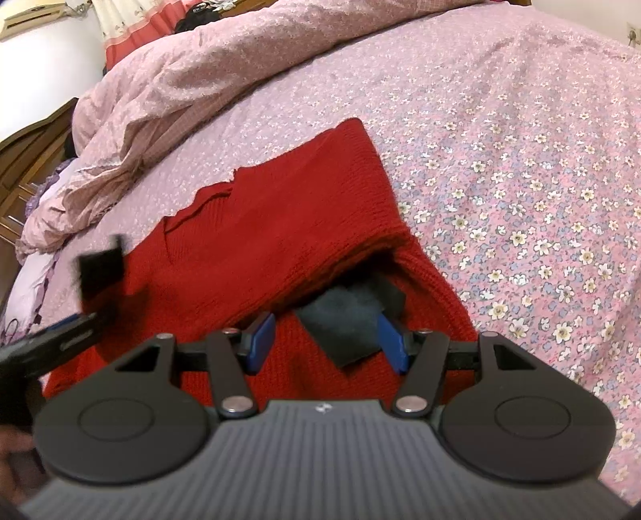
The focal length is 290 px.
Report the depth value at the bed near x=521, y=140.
8.0 inches

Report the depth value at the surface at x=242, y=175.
13.6 inches

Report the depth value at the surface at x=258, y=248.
9.3 inches

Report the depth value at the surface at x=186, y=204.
15.9 inches

